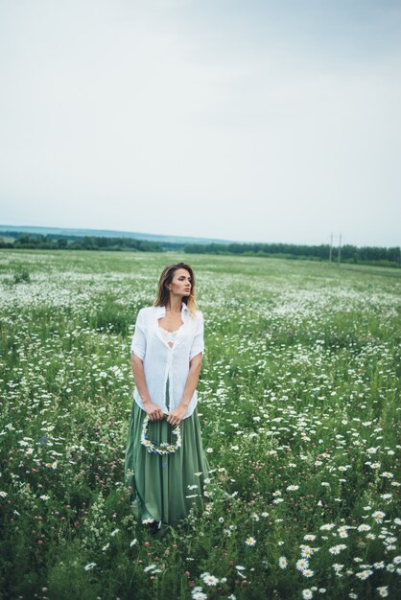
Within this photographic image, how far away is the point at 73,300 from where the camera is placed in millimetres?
13258

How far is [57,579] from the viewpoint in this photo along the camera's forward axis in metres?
2.89

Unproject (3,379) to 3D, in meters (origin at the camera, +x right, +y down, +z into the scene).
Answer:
(-3.00, 1.21, 6.67)

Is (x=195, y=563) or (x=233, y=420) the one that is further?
(x=233, y=420)

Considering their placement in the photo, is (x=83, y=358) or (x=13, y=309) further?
(x=13, y=309)

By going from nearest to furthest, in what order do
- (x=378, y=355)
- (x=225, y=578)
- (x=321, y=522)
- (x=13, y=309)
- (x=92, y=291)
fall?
(x=225, y=578) → (x=321, y=522) → (x=378, y=355) → (x=13, y=309) → (x=92, y=291)

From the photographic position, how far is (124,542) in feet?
11.2

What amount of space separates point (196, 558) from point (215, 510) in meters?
0.46

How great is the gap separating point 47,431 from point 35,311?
7086mm

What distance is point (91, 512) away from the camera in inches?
143

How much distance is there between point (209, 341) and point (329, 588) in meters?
6.71

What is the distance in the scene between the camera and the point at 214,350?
8.83 meters

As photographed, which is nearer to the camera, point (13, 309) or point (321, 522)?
point (321, 522)

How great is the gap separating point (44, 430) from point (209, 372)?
318 cm

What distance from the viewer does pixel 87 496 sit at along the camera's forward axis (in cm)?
394

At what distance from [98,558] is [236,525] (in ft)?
3.65

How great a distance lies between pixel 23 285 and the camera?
16.9 meters

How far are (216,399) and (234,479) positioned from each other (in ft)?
6.44

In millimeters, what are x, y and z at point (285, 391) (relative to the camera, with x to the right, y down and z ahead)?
(1254, 1354, 6469)

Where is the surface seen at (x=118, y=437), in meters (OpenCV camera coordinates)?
(-0.93, 1.57, 4.98)

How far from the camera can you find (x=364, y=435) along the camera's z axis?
17.3ft

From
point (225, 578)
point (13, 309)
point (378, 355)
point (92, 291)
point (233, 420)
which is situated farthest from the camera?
point (92, 291)

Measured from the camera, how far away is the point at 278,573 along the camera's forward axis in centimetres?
312
